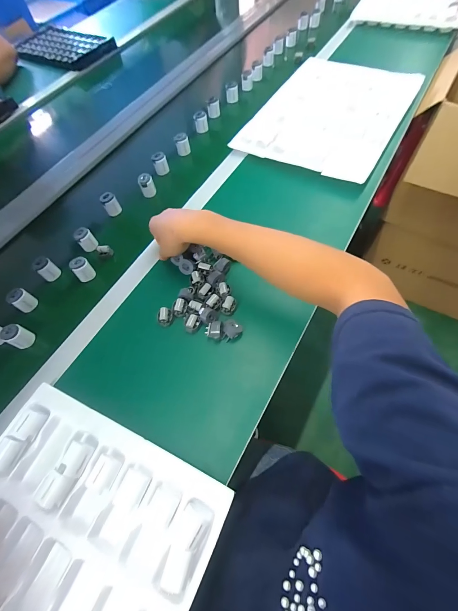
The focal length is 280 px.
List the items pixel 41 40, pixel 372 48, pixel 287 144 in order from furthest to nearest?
pixel 41 40 → pixel 372 48 → pixel 287 144

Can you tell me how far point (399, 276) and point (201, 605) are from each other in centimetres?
117.8

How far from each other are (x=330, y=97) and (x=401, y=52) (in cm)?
37.3

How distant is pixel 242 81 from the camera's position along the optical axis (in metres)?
0.807

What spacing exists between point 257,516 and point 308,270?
35.2 centimetres

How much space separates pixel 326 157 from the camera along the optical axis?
60.8 cm

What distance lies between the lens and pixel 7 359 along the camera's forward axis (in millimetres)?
506

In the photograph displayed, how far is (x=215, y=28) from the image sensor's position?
1495 mm

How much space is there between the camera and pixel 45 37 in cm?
102.1

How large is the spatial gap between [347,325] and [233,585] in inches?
14.14

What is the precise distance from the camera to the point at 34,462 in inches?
14.70

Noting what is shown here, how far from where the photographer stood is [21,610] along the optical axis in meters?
0.299

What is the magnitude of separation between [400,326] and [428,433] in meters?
0.104

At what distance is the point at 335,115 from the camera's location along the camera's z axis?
68.1cm

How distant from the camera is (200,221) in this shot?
0.399m

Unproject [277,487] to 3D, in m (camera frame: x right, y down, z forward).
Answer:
(0.073, 0.274, 0.422)

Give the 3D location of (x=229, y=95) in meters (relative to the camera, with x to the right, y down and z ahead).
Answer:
(0.001, -0.580, 0.776)

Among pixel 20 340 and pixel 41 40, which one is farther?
pixel 41 40

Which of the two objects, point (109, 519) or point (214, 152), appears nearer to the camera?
point (109, 519)

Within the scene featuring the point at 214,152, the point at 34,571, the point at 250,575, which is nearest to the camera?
the point at 34,571

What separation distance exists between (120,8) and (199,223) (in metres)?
1.644

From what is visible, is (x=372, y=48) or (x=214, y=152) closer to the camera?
(x=214, y=152)

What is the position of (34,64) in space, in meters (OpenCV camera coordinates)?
(-0.698, -0.865, 1.006)
